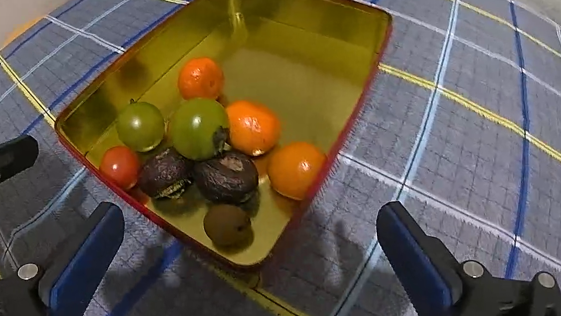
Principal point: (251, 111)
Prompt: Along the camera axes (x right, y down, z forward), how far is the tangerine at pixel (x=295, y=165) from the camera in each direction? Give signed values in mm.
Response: (26, 28, 171)

